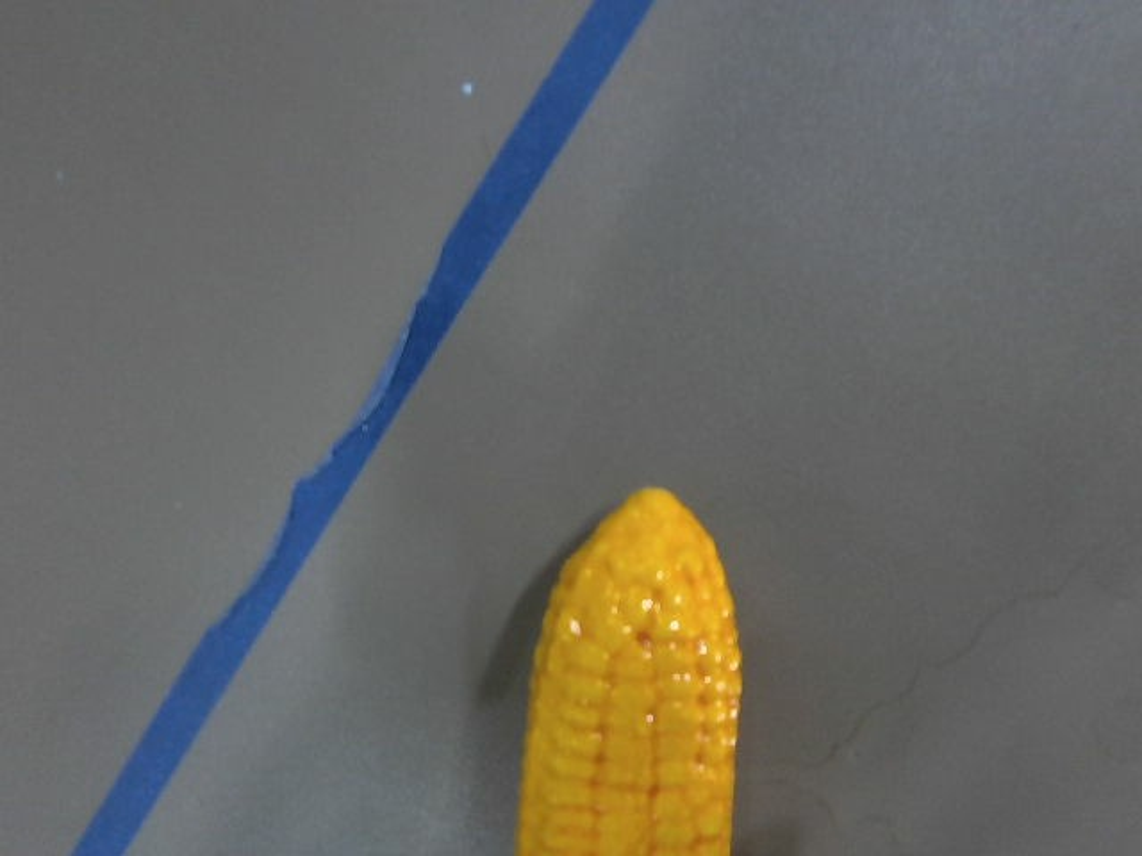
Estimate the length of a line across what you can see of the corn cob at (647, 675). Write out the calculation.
True span ~ 3.8 cm
Opposite edges: (533, 668), (740, 681)
Apparent span = sqrt((740 - 533)**2 + (681 - 668)**2) = 207 px
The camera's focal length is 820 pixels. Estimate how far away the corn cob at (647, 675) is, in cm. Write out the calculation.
Depth = focal length * true span / apparent span = 820 * 3.8 / 207 = 15.1 cm
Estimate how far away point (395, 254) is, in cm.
16.6
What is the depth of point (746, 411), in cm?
16.6
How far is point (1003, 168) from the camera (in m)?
0.158
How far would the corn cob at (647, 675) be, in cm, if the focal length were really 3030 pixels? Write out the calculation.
Depth = focal length * true span / apparent span = 3030 * 3.8 / 207 = 55.6 cm
